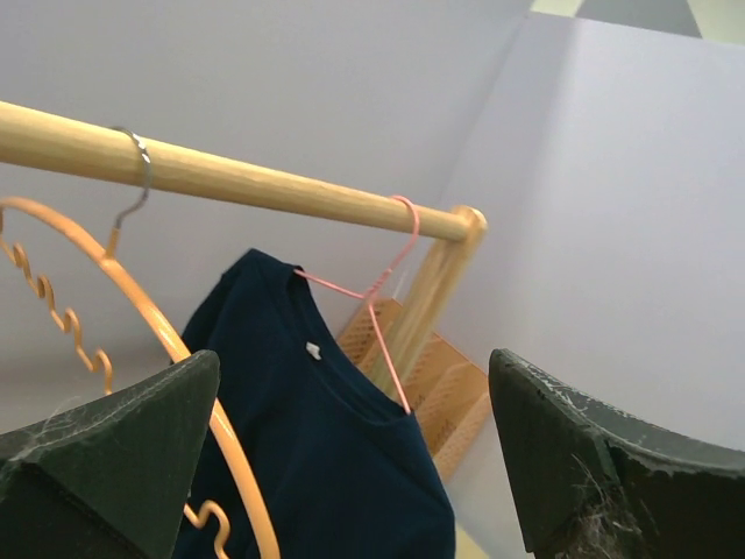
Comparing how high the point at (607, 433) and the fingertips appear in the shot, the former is lower.
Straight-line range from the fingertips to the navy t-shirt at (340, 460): 35.3 centimetres.
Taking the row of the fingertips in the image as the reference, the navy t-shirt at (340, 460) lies below it.
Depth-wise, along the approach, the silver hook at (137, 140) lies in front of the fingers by 14.1 centimetres.
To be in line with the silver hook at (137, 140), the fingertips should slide 12.1 centimetres left.
